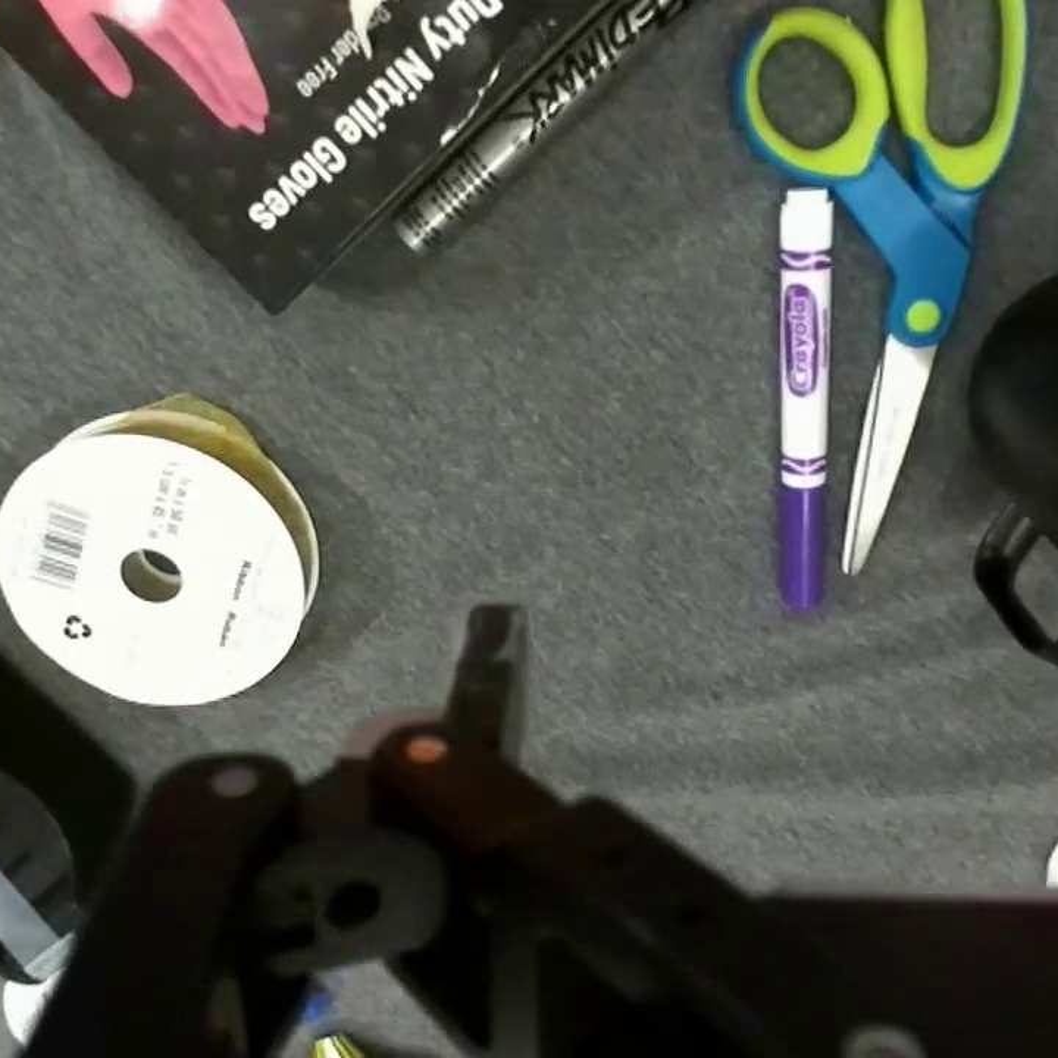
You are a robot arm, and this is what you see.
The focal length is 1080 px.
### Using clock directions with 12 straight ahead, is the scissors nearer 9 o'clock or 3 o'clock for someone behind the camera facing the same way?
3 o'clock

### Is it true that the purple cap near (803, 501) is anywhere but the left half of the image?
yes

